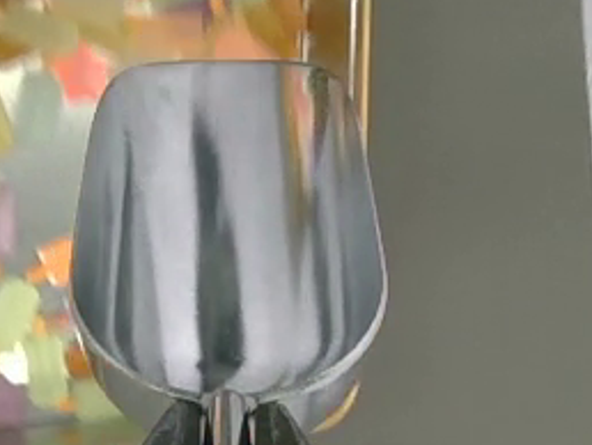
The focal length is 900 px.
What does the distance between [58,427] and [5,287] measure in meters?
0.06

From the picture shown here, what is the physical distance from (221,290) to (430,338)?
30.6 cm

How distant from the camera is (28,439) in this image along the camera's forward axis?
1.061 ft

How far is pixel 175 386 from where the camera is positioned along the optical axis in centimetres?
13.4

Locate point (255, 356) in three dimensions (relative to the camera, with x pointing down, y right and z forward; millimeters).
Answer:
(21, -6, 136)

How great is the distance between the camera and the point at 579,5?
0.45 metres

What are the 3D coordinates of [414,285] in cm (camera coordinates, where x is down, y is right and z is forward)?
(3.0, 5.4, 41.9)

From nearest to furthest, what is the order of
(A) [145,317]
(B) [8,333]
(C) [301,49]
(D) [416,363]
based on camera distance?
(A) [145,317] < (B) [8,333] < (C) [301,49] < (D) [416,363]

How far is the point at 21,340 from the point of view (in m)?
0.33

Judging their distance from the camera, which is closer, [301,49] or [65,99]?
[65,99]

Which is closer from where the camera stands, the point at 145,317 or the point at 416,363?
the point at 145,317

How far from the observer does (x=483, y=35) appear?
1.383 ft

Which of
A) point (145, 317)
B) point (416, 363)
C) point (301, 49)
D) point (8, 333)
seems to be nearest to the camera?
point (145, 317)

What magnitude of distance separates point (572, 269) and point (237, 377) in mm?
362

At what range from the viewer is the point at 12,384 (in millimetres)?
330

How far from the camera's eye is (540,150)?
44.5 centimetres

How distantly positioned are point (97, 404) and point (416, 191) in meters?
0.17

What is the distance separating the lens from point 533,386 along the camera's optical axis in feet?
1.52

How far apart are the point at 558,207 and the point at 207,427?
357 mm

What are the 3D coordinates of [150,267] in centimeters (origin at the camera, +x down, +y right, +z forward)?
(0.7, -2.2, 13.4)

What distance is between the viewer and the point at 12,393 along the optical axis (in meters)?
0.33

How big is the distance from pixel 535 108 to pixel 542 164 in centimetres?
2.7
